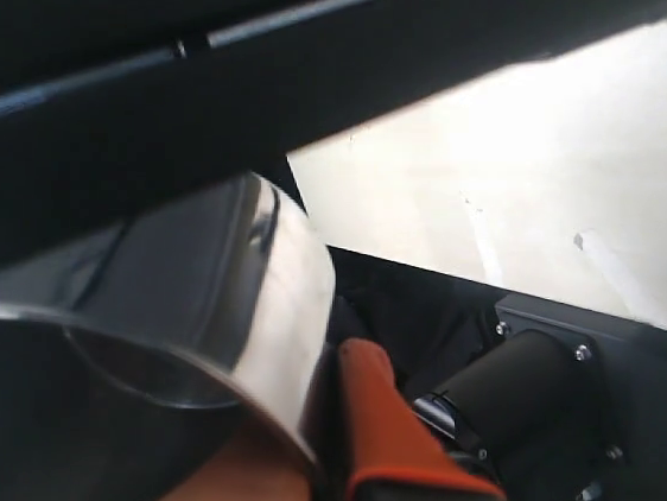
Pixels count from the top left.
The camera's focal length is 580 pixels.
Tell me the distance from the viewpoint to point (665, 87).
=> 26.7 centimetres.
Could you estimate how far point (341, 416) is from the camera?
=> 9.3 centimetres or so.
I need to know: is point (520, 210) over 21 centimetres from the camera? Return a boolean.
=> true
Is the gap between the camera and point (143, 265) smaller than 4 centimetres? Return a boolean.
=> false
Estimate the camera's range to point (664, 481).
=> 35.0 centimetres, roughly.
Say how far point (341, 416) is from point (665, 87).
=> Roughly 25.1 centimetres.
